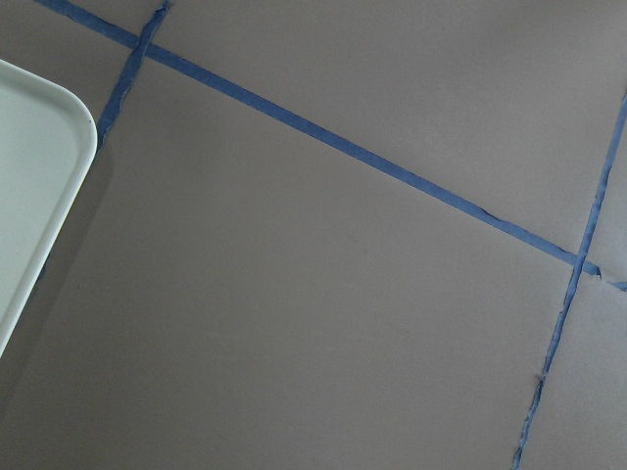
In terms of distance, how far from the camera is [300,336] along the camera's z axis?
33.6 centimetres

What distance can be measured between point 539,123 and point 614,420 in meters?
0.282

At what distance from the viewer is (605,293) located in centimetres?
41.9

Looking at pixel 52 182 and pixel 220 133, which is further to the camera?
pixel 220 133

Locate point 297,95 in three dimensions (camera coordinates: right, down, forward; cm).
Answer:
(-1.2, -10.6, 33.8)

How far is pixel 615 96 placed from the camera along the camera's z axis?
42.5 centimetres

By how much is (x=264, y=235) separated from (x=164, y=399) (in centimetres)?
13.1

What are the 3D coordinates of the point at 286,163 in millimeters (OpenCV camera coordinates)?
(-20, -55, 335)

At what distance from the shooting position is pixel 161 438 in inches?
12.11

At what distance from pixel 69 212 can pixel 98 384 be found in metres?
0.113

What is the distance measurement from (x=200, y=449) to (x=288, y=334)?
0.323 feet

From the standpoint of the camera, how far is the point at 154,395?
1.007ft

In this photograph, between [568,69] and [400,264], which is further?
[568,69]

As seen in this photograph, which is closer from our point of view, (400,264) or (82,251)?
(82,251)

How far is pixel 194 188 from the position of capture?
316 mm

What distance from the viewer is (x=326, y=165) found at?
0.344 metres

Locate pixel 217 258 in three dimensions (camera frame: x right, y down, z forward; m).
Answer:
(-0.068, 0.015, 0.320)

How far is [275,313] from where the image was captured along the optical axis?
0.331 meters

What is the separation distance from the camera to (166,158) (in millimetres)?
311

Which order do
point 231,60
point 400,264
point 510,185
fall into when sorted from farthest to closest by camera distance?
1. point 510,185
2. point 400,264
3. point 231,60

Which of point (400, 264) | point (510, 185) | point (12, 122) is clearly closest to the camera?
point (12, 122)

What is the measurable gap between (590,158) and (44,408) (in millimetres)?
478

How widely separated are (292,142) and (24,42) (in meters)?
0.183
